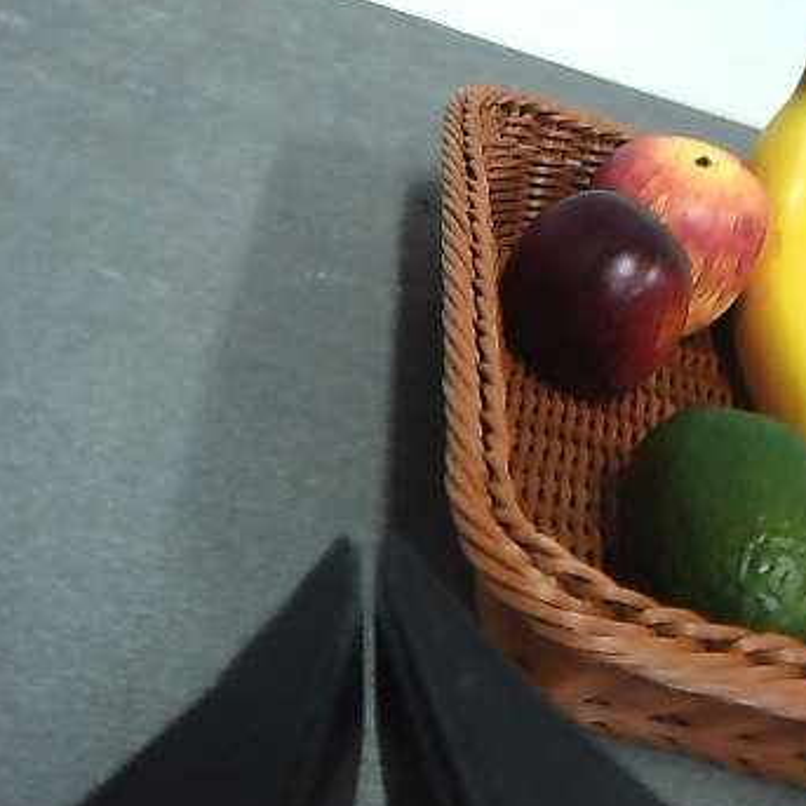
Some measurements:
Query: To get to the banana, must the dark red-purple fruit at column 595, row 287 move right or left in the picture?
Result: Right.
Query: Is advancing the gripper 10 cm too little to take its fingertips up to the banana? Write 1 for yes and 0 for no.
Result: 1
